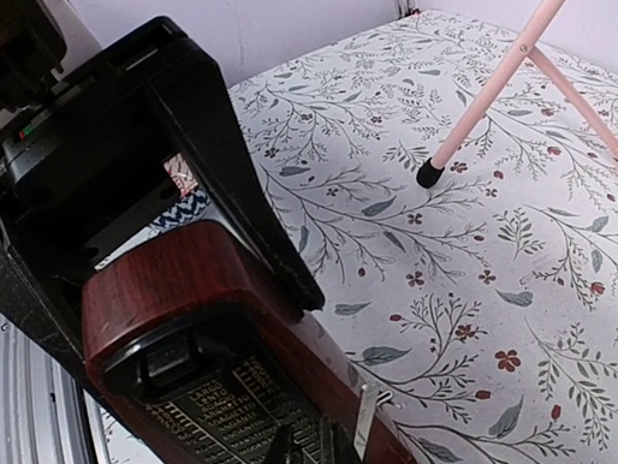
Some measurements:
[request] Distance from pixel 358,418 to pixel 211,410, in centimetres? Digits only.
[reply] 4.2
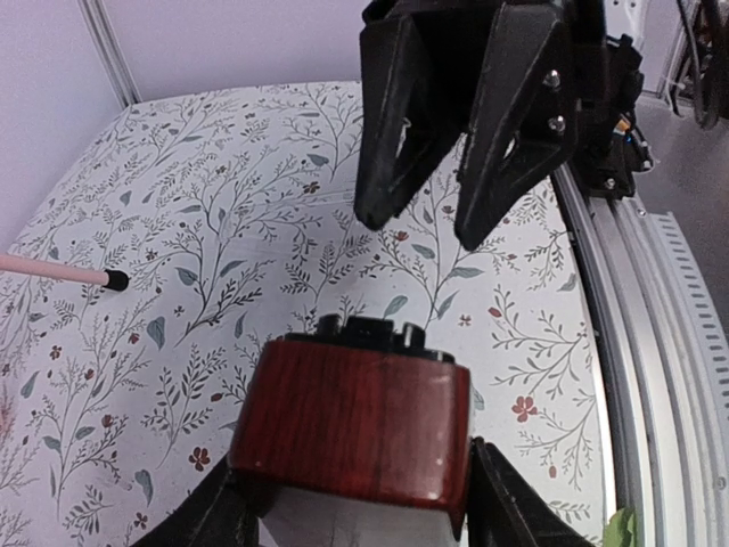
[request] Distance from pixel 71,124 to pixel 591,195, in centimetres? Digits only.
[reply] 78.0
